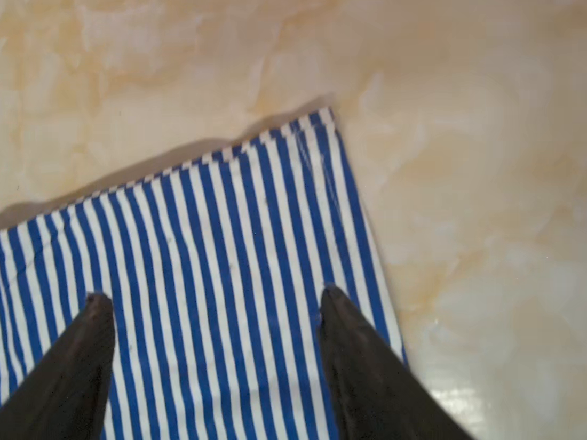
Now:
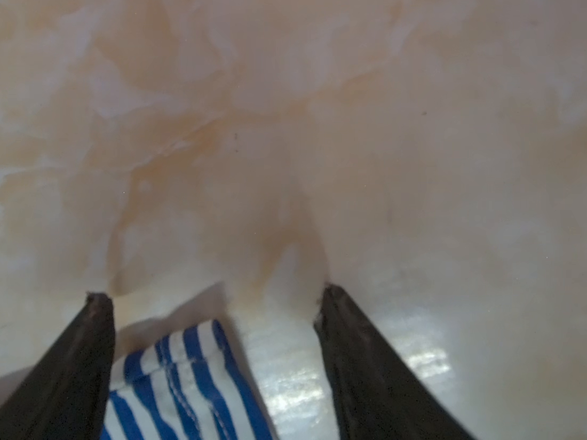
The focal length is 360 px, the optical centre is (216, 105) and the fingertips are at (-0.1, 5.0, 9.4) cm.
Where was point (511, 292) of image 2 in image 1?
[519, 107]
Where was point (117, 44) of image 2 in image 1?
out of view
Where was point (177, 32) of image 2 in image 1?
out of view
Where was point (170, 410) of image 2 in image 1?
[296, 159]
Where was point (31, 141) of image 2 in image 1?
out of view
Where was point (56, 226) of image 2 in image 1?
[231, 50]
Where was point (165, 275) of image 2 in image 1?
[296, 85]
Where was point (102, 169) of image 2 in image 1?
[265, 17]
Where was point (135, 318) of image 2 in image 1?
[273, 111]
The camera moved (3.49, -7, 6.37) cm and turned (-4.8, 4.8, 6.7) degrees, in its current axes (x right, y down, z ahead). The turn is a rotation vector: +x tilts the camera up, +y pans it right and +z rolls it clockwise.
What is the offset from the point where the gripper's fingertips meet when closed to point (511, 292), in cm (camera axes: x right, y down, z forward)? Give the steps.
In image 1: (519, 107)
Lens distortion: small
With the camera's turn undone = (519, 107) rotated by (4.8, -4.8, -6.7) degrees = (469, 46)
Parallax in y = 46 − 292 = -246 px
Pixels from centre = 46 − 105 = -59 px
Depth = (focal length × move down − pixels from centre × move ahead) / parallax = (360 × (-7) − (-59) × 6.37) / (-246) = (-2520 − (-375.83)) / (-246) = -2144.17 / (-246) = 8.7 cm
Right of the camera ≈ 7.2 cm
Down from the camera ≈ 4.3 cm
From the fingertips = (right, down, depth) − fingertips = (7.2, 4.3, 8.7) − (-0.1, 5.0, 9.4) = (7.3, -0.7, -0.7) cm
If I closed now, would that point be between the fingertips? no
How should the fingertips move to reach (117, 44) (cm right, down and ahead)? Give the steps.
In image 1: out of view, so can't triangulate
Depth ≈ 9.7 cm
Right of the camera = (x − centre x) × depth / focal length = (117 − 216) × 9.7 / 360 = -2.7 cm
Down from the camera = (y − centre y) × depth / focal length = (44 − 105) × 9.7 / 360 = -1.6 cm
From the fingertips = (right, down, depth) − fingertips = (-2.7, -1.6, 9.7) − (-0.1, 5.0, 9.4) = (-2.6, -6.6, 0.3) cm
If I closed now, would that point be between the fingertips? no
